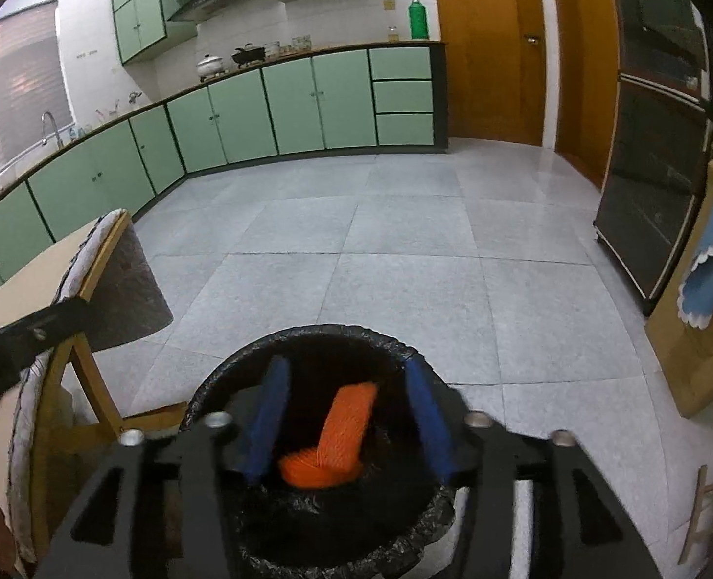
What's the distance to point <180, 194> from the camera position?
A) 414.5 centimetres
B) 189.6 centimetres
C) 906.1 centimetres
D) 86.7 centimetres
B) 189.6 centimetres
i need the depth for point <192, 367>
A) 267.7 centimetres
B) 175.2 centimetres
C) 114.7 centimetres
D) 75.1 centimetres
D) 75.1 centimetres
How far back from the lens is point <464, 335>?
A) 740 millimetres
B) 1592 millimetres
A) 740 millimetres
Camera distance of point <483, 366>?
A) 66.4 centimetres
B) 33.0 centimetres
A) 66.4 centimetres
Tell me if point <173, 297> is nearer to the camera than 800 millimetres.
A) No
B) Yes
A) No
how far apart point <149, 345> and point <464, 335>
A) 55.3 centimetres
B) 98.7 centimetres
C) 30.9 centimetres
B) 98.7 centimetres
